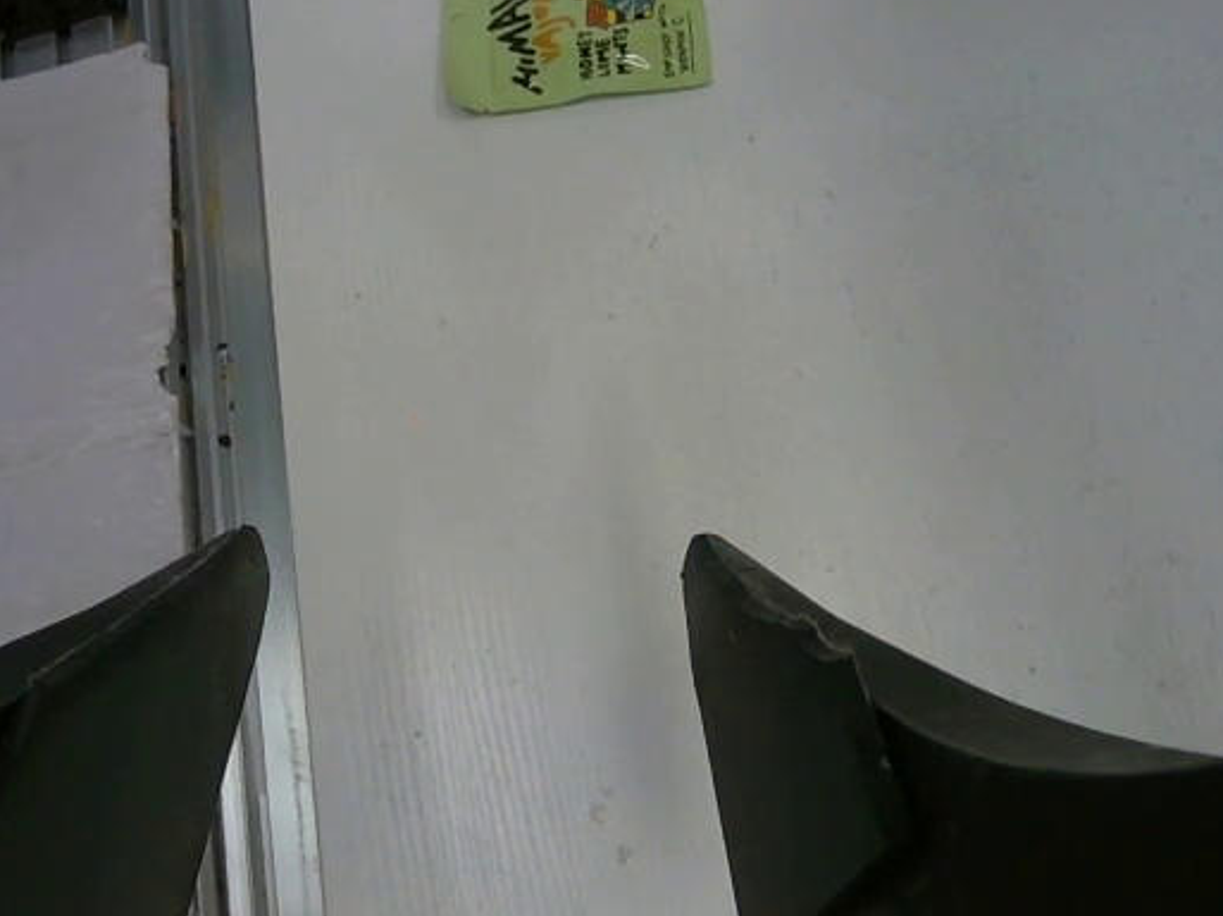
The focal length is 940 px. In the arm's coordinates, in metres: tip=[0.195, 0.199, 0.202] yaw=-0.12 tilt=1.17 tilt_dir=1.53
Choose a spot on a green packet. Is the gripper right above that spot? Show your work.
Green packet: at (590, 10)
Where the gripper would land: (581, 645)
Error right in the image ≈ 0.007 m
Error up in the image ≈ 0.253 m
Image right, in the arm's axes = (cos(yaw), sin(yaw)) = (cos(-0.12), sin(-0.12)) = (0.993, -0.120)
Image up, in the arm's axes = (-sin(yaw), cos(yaw)) = (0.120, 0.993)
Move = error right × image right + error up × image up = 0.007 × (0.993, -0.120) + 0.253 × (0.120, 0.993) = (0.037, 0.250) m
Goal = tip + move = (0.195, 0.199) + (0.037, 0.250) = (0.232, 0.449) m
Distance to move = √(0.037² + 0.250²) = 0.253 m
Lined up (within 0.02 m)? 0.253 ≥ 0.02, so no
